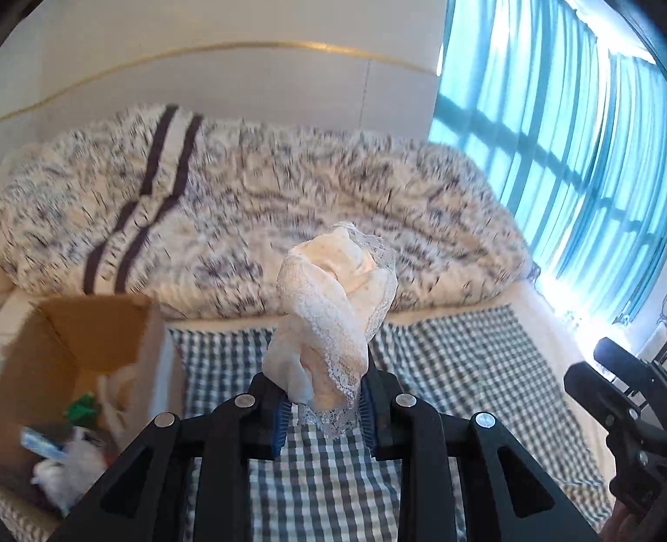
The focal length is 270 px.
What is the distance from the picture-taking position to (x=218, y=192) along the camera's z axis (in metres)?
0.612

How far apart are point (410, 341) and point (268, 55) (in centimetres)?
106.7

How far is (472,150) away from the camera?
117.2 centimetres

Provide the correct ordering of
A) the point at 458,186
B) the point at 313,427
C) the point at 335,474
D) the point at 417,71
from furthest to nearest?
the point at 417,71
the point at 458,186
the point at 313,427
the point at 335,474

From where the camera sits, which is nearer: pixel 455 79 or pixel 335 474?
pixel 335 474

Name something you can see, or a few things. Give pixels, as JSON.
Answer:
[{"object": "bunched cream lace cloth", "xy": [334, 315]}]

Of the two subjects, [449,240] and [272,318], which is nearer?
[272,318]

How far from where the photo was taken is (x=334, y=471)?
241mm

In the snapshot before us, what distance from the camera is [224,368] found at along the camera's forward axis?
33.9cm

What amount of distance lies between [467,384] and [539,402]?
0.521ft

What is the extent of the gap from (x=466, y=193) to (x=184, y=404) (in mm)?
741

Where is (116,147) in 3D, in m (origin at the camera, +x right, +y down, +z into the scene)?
(-0.550, -0.328, 0.465)

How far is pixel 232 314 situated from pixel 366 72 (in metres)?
1.022

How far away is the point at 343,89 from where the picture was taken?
2.912 ft

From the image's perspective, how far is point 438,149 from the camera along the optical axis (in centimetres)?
68.4

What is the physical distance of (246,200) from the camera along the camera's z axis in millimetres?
597

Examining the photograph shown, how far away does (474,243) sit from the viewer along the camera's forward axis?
511 millimetres

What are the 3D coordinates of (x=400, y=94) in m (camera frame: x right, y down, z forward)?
(0.287, -0.745, 0.926)
